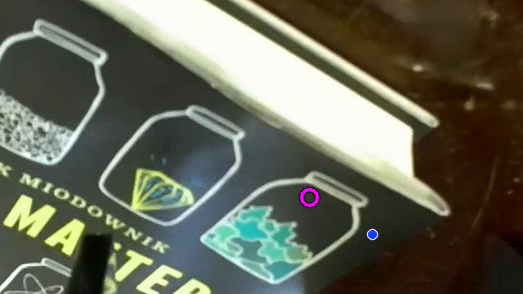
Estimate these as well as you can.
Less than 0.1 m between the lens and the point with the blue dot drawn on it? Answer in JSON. {"value": false}
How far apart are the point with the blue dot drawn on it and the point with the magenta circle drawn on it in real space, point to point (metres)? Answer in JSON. {"value_m": 0.019}
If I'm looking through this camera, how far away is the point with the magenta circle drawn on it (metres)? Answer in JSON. {"value_m": 0.162}
